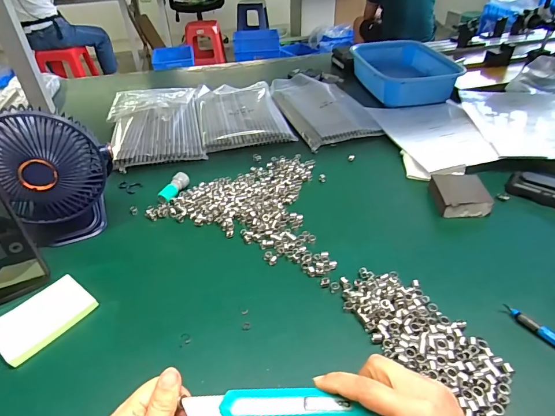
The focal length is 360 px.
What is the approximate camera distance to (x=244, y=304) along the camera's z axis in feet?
1.408

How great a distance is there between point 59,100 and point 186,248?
2.595ft

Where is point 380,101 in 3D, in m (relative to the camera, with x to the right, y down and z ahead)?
(0.250, -0.257, 0.882)

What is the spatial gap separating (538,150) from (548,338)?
0.801 m

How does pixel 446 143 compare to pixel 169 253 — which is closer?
pixel 169 253

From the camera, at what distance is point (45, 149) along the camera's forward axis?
1.503 ft

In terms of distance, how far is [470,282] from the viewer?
45.0 centimetres

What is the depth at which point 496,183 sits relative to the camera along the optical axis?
1.995 feet

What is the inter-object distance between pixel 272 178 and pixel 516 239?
0.375m

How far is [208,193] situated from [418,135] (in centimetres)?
42.8

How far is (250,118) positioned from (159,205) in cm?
31.9

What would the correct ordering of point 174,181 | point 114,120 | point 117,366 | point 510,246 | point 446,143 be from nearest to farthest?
point 117,366 < point 510,246 < point 174,181 < point 446,143 < point 114,120

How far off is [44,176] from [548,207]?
701 millimetres

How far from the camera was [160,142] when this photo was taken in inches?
28.09

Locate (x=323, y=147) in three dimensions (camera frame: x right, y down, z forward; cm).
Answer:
(9.1, -12.0, 72.0)

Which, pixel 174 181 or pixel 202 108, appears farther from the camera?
pixel 202 108

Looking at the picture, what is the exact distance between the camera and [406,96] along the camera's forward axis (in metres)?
0.844

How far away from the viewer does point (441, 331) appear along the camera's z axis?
37.9 cm

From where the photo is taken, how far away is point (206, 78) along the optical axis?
41.41 inches

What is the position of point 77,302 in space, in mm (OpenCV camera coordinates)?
(-232, 110, 423)

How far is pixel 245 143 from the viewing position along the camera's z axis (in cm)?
73.0

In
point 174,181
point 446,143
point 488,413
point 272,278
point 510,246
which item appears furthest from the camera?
point 446,143

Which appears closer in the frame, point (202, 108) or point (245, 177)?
point (245, 177)
